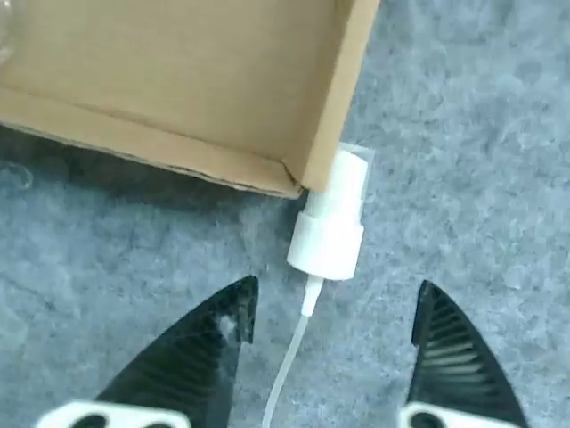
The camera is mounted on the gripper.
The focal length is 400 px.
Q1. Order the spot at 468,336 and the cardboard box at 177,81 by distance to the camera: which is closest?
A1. The spot at 468,336

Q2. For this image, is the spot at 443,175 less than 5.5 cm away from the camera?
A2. No

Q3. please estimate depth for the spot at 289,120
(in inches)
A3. 5 in

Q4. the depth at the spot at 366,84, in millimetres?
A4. 131 mm

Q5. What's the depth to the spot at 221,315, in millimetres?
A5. 105 mm

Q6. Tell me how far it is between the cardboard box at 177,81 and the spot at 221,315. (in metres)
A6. 0.08 m

